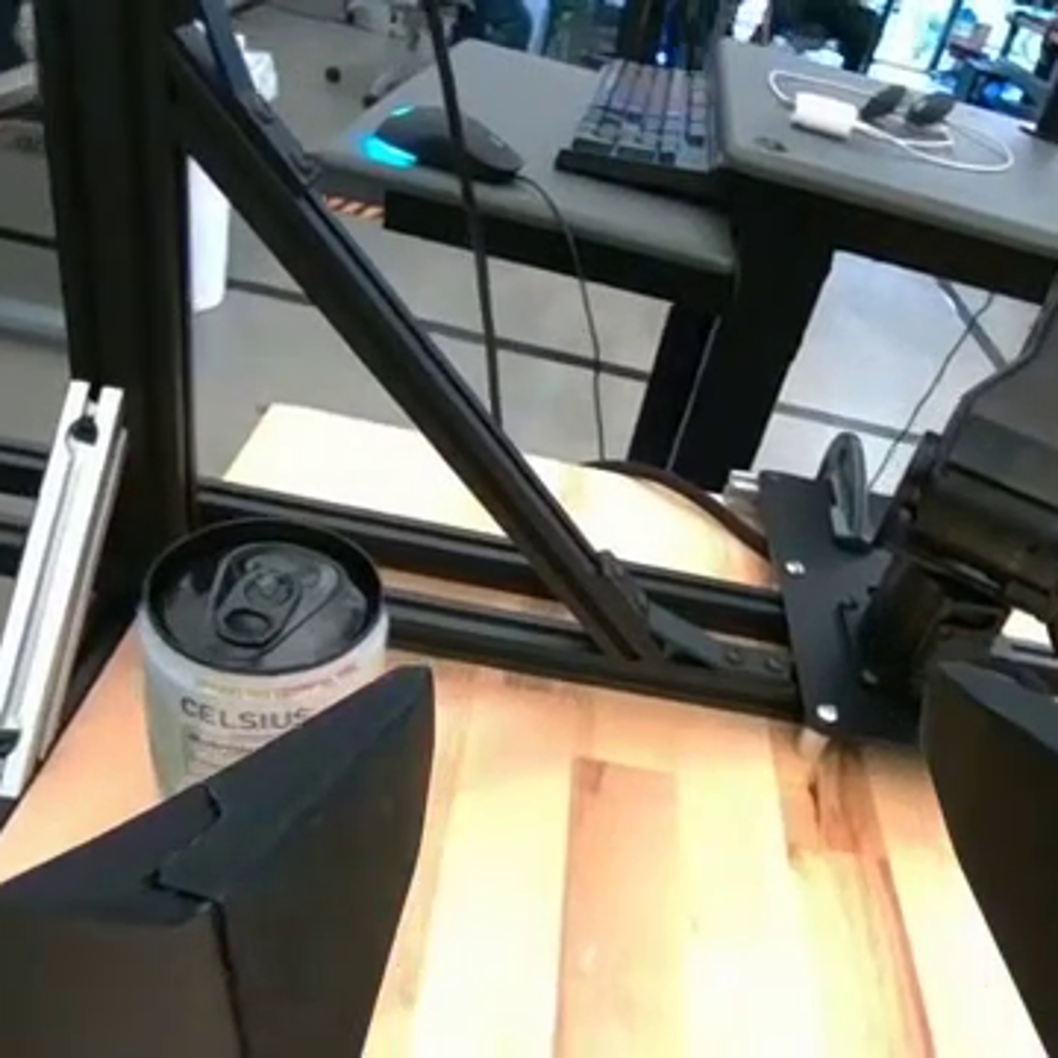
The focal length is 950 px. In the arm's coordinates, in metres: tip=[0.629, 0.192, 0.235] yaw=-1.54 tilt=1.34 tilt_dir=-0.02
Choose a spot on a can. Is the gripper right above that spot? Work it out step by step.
Can: at (265, 606)
Where the gripper would land: below the picture
Gap right in the picture: about -0.074 m
Gap up in the picture: about 0.095 m
Picture right, in the arm's axes = (cos(yaw), sin(yaw)) = (cos(-1.54), sin(-1.54)) = (0.031, -1.000)
Picture up, in the arm's axes = (-sin(yaw), cos(yaw)) = (1.000, 0.031)
Move = gap right * picture right + gap up * picture up = -0.074 * (0.031, -1.000) + 0.095 * (1.000, 0.031) = (0.093, 0.077) m
Target = tip + move = (0.629, 0.192) + (0.093, 0.077) = (0.722, 0.269) m
Distance to move = sqrt(0.093^2 + 0.077^2) = 0.121 m
Lined up (within 0.02 m)? 0.121 >= 0.02, so no
